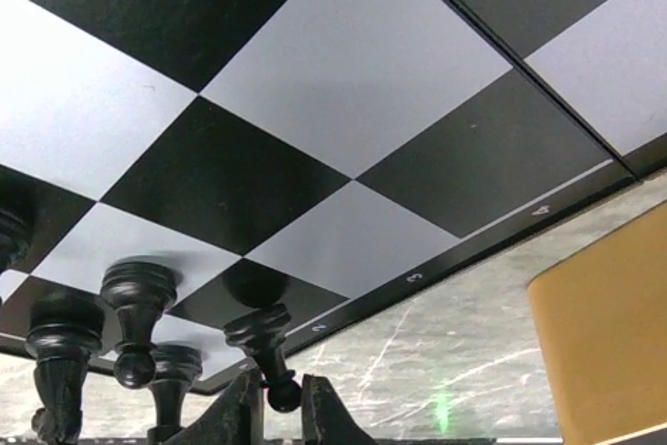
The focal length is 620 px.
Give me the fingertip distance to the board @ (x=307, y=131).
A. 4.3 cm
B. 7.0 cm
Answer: B
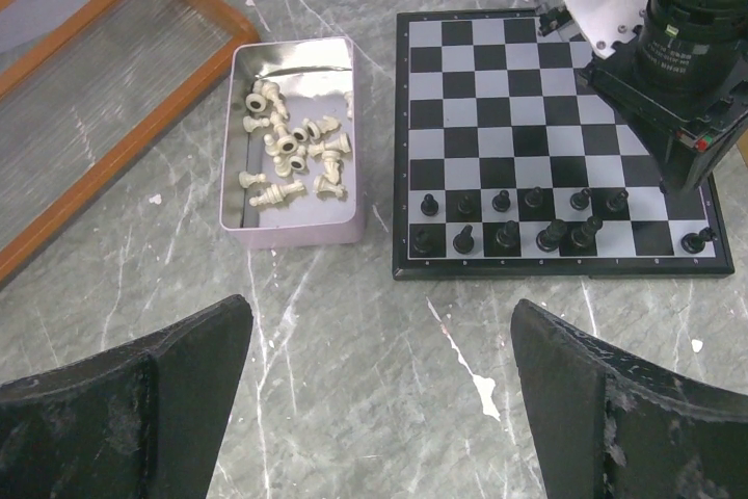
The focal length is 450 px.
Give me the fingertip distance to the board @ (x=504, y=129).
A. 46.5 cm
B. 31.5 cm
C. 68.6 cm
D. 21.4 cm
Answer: B
